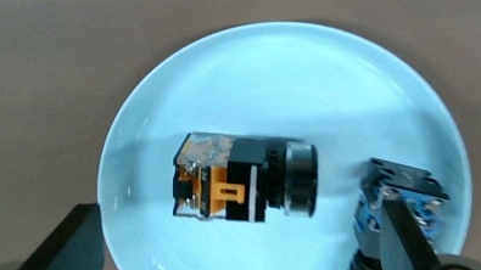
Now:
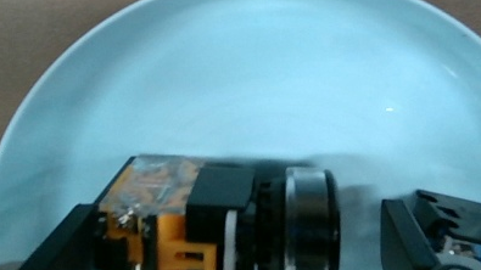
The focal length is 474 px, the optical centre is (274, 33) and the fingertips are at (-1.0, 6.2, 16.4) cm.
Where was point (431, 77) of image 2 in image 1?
[379, 85]
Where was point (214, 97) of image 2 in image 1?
[242, 97]
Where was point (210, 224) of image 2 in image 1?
[241, 173]
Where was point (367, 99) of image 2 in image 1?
[338, 98]
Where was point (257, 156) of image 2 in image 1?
[269, 135]
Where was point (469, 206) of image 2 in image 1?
[403, 168]
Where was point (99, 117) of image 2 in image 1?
[168, 108]
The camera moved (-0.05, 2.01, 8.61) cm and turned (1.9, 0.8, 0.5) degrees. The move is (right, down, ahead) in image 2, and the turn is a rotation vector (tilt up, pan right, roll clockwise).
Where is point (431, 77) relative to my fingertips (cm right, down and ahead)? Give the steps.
In image 1: (379, 85)
Lens distortion: small
With the camera's turn undone = (379, 85) rotated by (-1.9, -0.8, -0.5) degrees = (373, 100)
Shift in x = 373 - 431 = -58 px
Pixels from centre = 373 - 274 = 99 px
Depth = (focal length * move right - pixels from centre * move ahead) / shift = (474 * (-0.05) - 99 * 8.61) / (-58) = (-23.7 - 852.39) / (-58) = -876.09 / (-58) = 15.1 cm
Right of the camera = (x - centre x) * depth / focal length = (431 - 274) * 15.1 / 474 = 5.0 cm
Down from the camera = (y - centre y) * depth / focal length = (77 - 33) * 15.1 / 474 = 1.4 cm
From the fingertips = (right, down, depth) - fingertips = (5.0, 1.4, 15.1) - (-1.0, 6.2, 16.4) = (6.0, -4.8, -1.3) cm
Would the fingertips close on that exact spot? no
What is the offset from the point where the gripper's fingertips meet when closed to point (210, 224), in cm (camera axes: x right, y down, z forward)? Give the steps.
In image 1: (241, 173)
Lens distortion: small
With the camera's turn undone = (241, 173) rotated by (-1.9, -0.8, -0.5) degrees = (235, 191)
Shift in y = 191 - 224 = -33 px
Pixels from centre = 191 - 33 = 158 px
Depth = (focal length * move down - pixels from centre * move ahead) / shift = (474 * 2.01 - 158 * 8.61) / (-33) = (952.74 - 1360.38) / (-33) = -407.64 / (-33) = 12.4 cm
Right of the camera = (x - centre x) * depth / focal length = (210 - 274) * 12.4 / 474 = -1.7 cm
Down from the camera = (y - centre y) * depth / focal length = (224 - 33) * 12.4 / 474 = 5.0 cm
From the fingertips = (right, down, depth) - fingertips = (-1.7, 5.0, 12.4) - (-1.0, 6.2, 16.4) = (-0.7, -1.2, -4.0) cm
Would the fingertips close on that exact spot? maybe
